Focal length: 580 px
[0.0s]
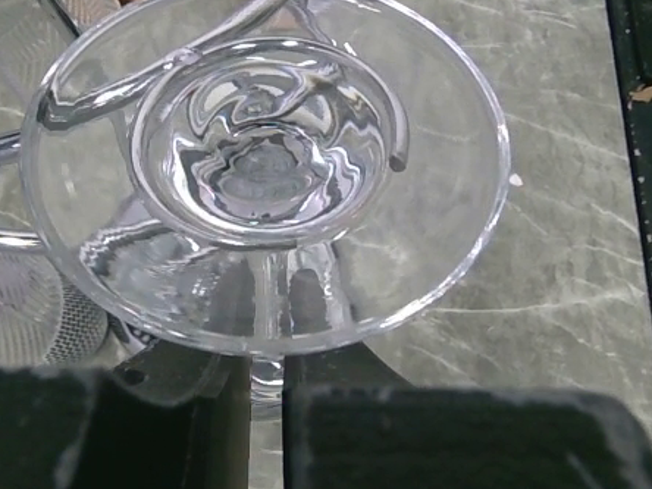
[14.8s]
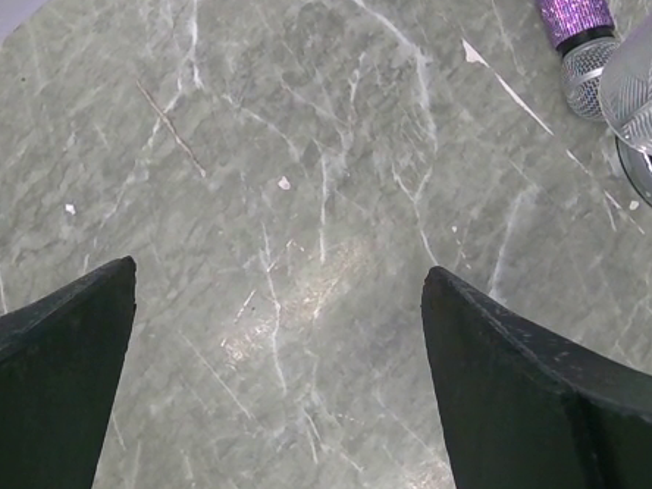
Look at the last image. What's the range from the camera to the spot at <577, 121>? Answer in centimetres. about 43.0 cm
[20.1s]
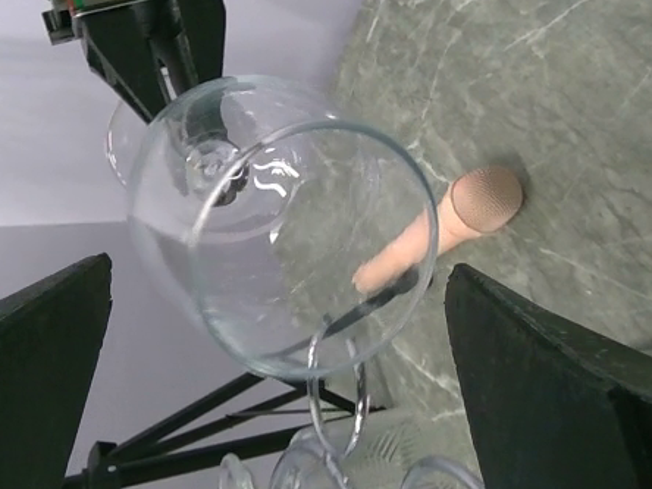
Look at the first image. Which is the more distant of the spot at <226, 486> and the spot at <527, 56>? the spot at <527, 56>
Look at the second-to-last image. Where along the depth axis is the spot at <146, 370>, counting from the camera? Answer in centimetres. about 46.0 cm
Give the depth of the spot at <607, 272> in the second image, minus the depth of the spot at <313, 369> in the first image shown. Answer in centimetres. 34.0 cm
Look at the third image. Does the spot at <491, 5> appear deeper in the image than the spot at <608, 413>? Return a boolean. true
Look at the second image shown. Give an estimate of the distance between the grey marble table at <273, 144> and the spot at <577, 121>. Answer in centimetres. about 23.1 cm
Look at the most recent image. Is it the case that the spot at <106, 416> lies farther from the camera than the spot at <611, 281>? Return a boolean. true
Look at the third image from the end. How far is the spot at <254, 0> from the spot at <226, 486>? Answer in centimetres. about 8.6 cm
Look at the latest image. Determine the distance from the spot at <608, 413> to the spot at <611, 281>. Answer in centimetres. about 32.5 cm
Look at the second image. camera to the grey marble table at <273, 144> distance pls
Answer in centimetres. about 45.7 cm
